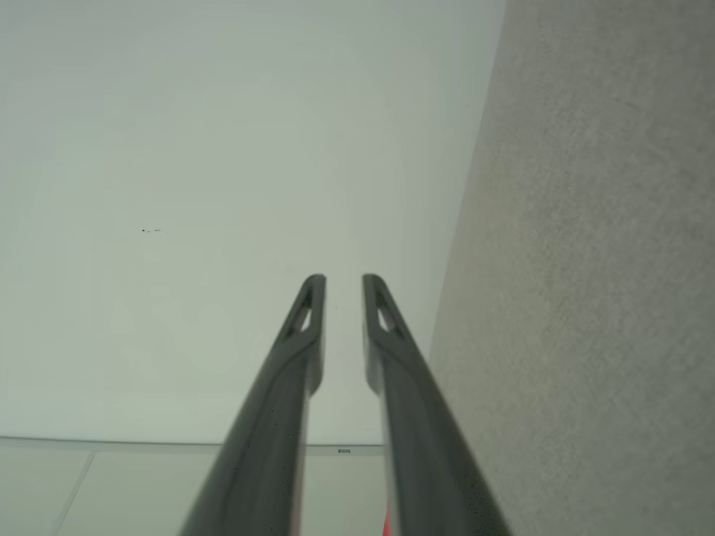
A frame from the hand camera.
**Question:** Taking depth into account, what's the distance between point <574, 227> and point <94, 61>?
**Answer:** About 63 cm, straight-line.

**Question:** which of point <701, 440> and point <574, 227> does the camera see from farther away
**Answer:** I think point <574, 227>.

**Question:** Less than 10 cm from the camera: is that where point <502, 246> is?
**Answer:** no

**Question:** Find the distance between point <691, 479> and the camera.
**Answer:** It's roughly 14 cm from the lens.

